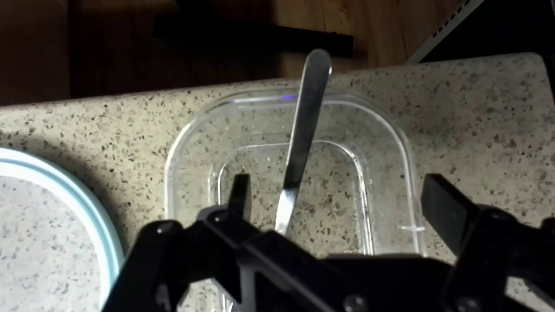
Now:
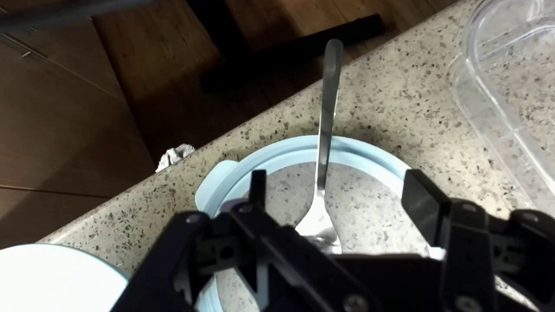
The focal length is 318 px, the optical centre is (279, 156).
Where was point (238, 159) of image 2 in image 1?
out of view
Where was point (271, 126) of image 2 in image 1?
[17, 127]
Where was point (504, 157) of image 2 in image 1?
hidden
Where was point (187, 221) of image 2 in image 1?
on the gripper
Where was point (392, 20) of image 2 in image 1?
[365, 49]
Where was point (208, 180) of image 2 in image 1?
out of view
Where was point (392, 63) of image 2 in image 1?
[172, 117]
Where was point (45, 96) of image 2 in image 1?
out of view
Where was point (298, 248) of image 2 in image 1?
on the gripper
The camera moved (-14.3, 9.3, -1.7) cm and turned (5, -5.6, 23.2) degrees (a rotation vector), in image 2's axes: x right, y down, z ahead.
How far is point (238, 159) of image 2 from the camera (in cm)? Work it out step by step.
Match in image 1: out of view, so can't triangulate
Depth by eye ~ 25.6 cm
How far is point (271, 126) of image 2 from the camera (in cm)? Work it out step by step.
Match in image 1: (17, 127)
Lens distortion: small
With the camera's turn undone = (17, 127) rotated by (-5, 5.6, -23.2) degrees = (77, 248)
Disparity in x = 77 - 271 = -194 px
Pixels from centre = 77 - 279 = -202 px
Depth = (focal length * move right - pixels from centre * move ahead) / disparity = (318 * (-14.3) - (-202) * (-1.7)) / (-194) = (-4547.4 - 343.4) / (-194) = -4890.8 / (-194) = 25.2 cm
